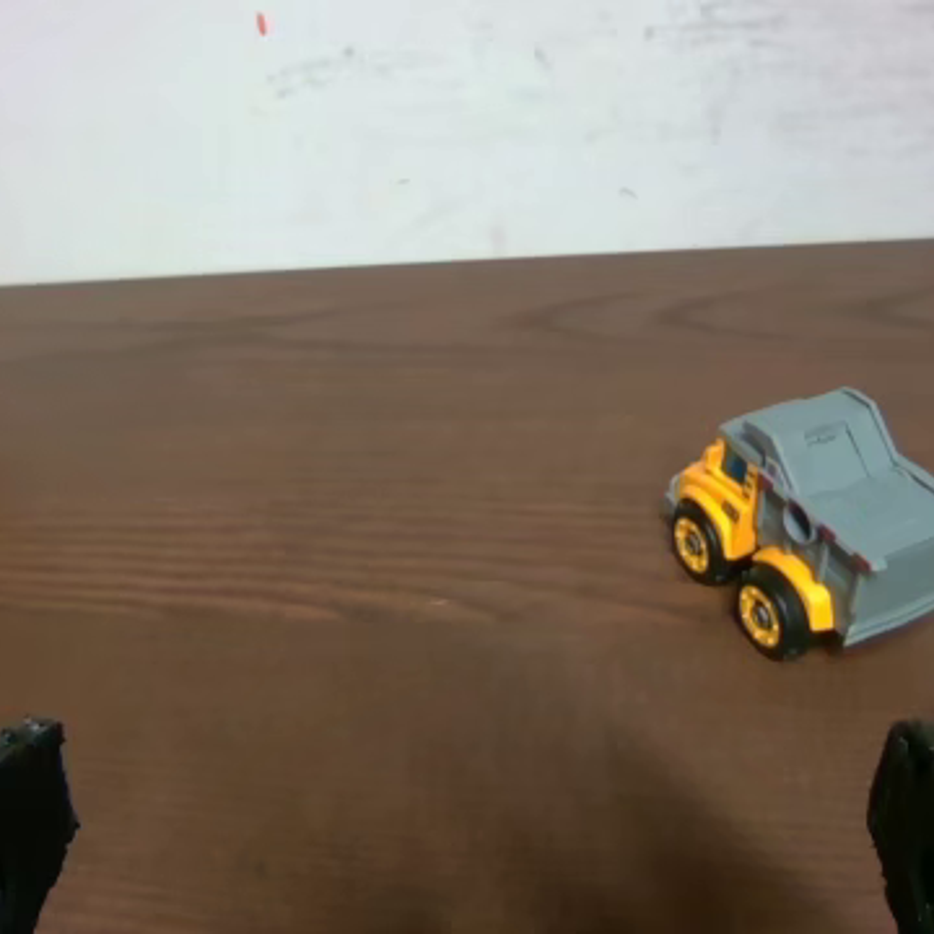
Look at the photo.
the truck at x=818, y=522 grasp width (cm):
8.9
